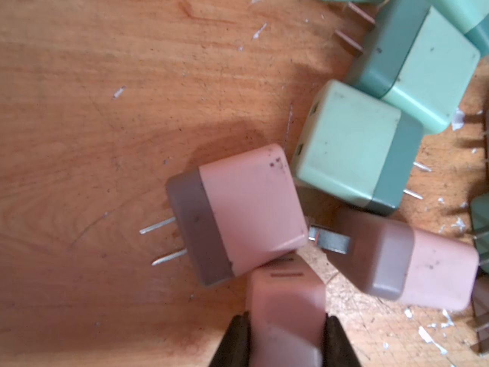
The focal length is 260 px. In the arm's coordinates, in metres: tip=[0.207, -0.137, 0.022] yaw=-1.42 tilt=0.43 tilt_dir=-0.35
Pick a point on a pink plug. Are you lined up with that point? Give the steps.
Pink plug: at (285, 301)
Where the gripper would land: (282, 327)
Gap right in the image ≈ -0.003 m
Gap up in the image ≈ 0.020 m
Image right, in the arm's axes = (cos(yaw), sin(yaw)) = (cos(-1.42), sin(-1.42)) = (0.150, -0.989)
Image up, in the arm's axes = (-sin(yaw), cos(yaw)) = (0.989, 0.150)
Move = gap right × image right + gap up × image up = -0.003 × (0.150, -0.989) + 0.020 × (0.989, 0.150) = (0.019, 0.006) m
New position = tip + move = (0.207, -0.137) + (0.019, 0.006) = (0.226, -0.131) m
Length of the move = √(0.019² + 0.006²) = 0.01992 m
Lined up (within 0.02 m)? 0.01992 < 0.02, so yes
